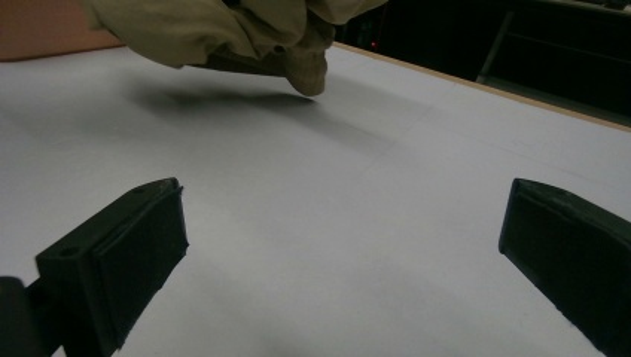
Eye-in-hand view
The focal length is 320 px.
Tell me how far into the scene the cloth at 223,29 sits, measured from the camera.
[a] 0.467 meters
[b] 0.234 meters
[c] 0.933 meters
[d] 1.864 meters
b
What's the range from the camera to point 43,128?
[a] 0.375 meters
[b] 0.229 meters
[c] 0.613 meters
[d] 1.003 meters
b
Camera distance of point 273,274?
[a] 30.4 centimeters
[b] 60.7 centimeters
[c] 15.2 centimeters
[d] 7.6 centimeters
c
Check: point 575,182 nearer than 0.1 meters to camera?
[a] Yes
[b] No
b
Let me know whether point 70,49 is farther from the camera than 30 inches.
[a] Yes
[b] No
b
